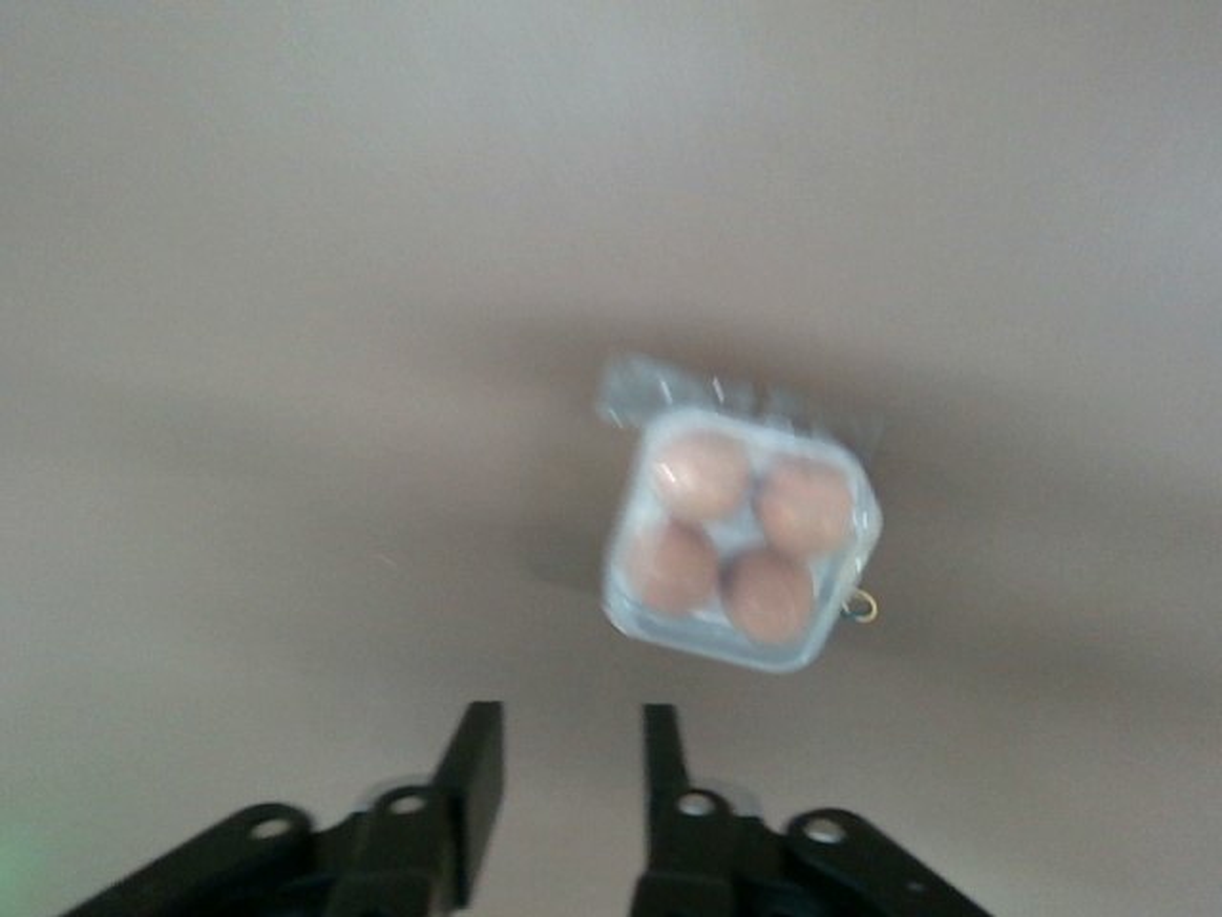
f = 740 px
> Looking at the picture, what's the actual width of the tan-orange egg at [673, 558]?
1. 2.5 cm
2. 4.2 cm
2.
